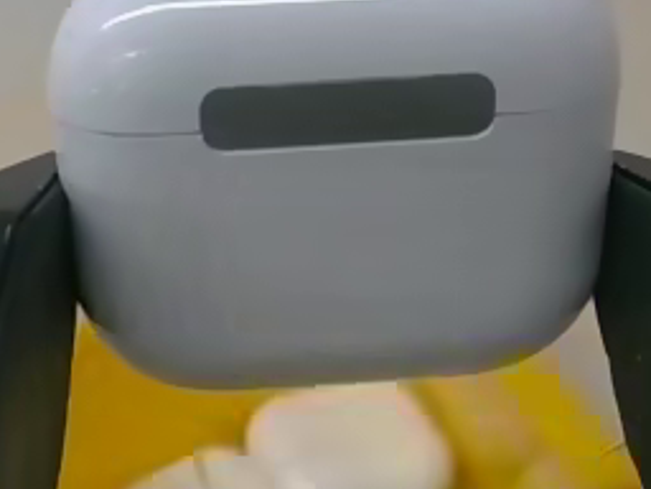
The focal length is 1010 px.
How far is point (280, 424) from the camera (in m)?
0.254
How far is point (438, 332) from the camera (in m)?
0.090
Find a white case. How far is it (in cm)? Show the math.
Pixel: (339, 136)
Opposite edges: (63, 171), (611, 139)
Size in the image = sqrt((611 - 63)**2 + (171 - 139)**2) = 549 px
Actual size ~ 4.7 cm
Distance = focal length * actual size / size in the image = 1010 * 4.7 / 549 = 8.6 cm
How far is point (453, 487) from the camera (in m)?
0.239
